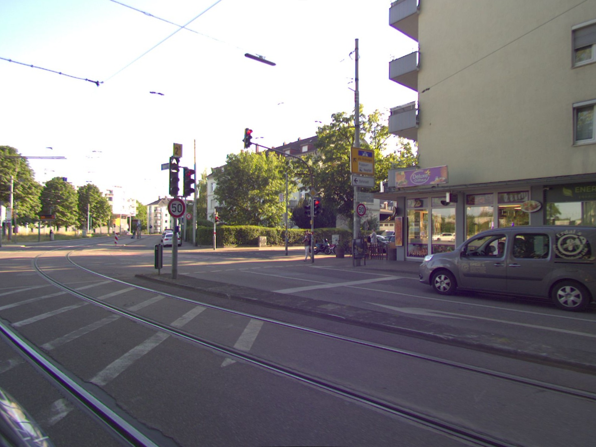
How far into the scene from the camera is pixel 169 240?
3796cm

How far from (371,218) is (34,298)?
48.9 metres

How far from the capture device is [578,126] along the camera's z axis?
1316 centimetres

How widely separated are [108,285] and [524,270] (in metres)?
10.3

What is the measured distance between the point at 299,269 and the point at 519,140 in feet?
32.7

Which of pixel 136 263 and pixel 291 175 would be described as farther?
pixel 291 175

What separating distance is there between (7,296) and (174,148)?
534 cm

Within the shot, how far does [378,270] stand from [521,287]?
291 inches

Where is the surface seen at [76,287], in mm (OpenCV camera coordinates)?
(-5776, 1605, 9802)

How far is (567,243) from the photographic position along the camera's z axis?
25.1ft

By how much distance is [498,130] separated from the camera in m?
15.0

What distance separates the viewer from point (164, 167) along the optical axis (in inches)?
454

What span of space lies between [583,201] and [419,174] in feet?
19.6

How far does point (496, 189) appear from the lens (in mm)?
15072

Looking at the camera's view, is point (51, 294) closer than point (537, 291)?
No

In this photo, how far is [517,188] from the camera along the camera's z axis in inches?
571

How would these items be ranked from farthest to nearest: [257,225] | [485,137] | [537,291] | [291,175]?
[257,225] → [291,175] → [485,137] → [537,291]

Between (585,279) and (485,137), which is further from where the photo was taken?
(485,137)

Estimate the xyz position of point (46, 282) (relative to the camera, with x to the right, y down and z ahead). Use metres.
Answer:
(-6.98, 1.60, 10.47)

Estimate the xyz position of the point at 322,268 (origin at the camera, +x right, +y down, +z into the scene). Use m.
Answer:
(1.07, 1.89, 15.94)

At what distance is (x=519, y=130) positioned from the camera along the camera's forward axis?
565 inches

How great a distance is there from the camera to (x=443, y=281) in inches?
369

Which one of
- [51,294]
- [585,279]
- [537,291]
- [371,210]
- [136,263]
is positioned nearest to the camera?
[585,279]
